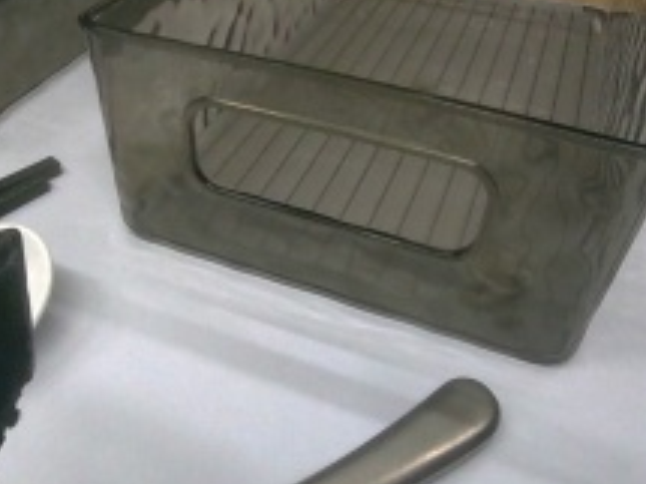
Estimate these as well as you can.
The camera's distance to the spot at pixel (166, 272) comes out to 21 centimetres.
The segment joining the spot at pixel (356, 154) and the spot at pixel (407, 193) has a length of 3 centimetres.
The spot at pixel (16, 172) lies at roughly 25 centimetres from the camera.
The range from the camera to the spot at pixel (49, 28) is 28 centimetres.
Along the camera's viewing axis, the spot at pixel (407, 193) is 24 centimetres out.
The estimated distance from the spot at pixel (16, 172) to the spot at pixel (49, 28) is 8 centimetres.
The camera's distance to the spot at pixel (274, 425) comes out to 17 centimetres.
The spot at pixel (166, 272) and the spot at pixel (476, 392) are 10 centimetres apart.
